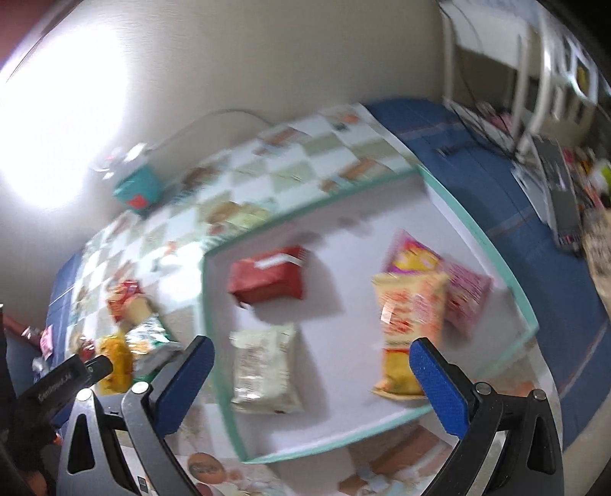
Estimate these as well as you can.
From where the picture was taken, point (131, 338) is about 209 millimetres away.
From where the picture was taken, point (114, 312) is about 234 millimetres away.
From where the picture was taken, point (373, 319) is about 207 millimetres away.
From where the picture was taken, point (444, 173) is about 274 millimetres away.
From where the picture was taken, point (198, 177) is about 407 millimetres away.
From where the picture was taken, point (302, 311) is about 226 millimetres away.
